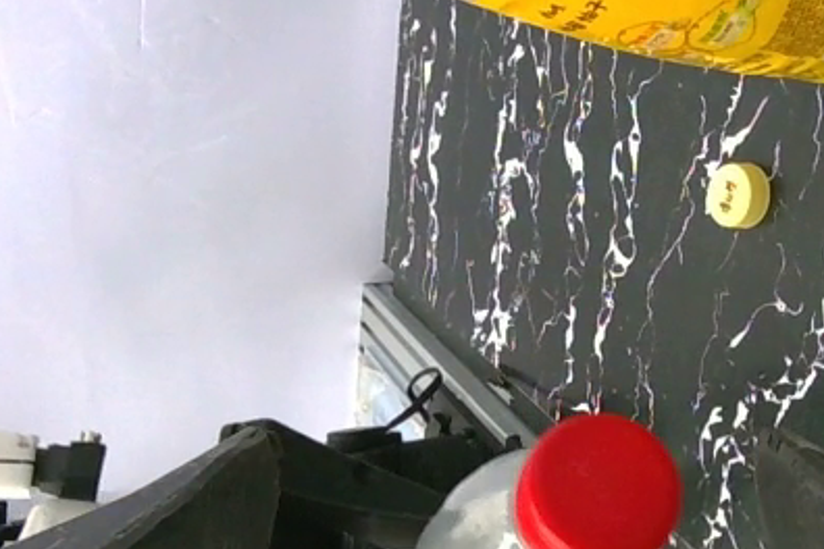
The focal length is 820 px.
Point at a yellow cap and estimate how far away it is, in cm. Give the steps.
Location: (737, 188)
Edges: (738, 165), (738, 227)
Size in pixels = 227 - 165 = 62 px
True size ≈ 2.8 cm
Depth = focal length × true size / size in pixels = 820 × 2.8 / 62 = 37.0 cm
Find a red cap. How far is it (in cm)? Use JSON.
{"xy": [598, 483], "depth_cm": 15.3}
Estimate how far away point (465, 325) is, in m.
0.671
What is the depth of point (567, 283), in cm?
53.2
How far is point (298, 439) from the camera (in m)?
0.267
